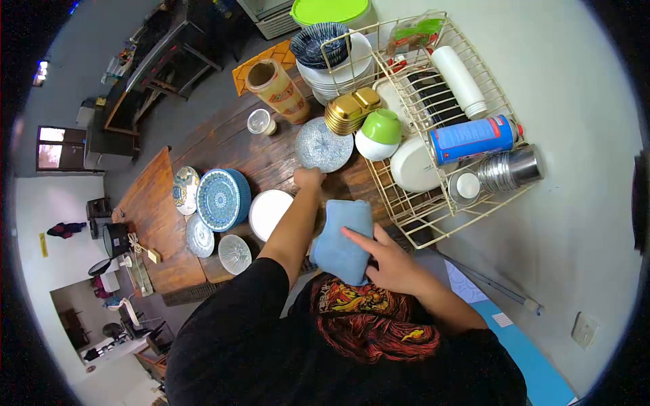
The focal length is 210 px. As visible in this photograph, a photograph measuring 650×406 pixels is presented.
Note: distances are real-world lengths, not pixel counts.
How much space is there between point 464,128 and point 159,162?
1.32m

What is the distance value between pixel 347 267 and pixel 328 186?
1.347 feet

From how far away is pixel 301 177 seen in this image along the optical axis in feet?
1.91

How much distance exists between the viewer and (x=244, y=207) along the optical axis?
717mm

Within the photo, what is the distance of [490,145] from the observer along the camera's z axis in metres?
0.27

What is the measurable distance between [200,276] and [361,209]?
940 millimetres

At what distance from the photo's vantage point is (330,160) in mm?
705

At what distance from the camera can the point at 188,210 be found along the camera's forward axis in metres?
0.81

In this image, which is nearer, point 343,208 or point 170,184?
point 343,208

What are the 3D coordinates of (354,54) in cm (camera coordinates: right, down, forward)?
(6.3, -38.9, 44.9)

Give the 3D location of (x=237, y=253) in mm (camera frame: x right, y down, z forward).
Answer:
(-386, 212, 783)

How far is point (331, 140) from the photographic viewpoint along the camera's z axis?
0.70 m

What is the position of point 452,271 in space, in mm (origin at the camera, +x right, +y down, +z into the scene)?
(950, 545, 1372)

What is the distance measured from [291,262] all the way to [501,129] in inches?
17.76

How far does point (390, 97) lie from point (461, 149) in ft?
0.98

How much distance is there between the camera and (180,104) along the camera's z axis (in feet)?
5.73

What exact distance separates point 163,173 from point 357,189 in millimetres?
1033

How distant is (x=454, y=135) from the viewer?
0.940 feet

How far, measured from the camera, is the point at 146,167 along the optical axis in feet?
2.91
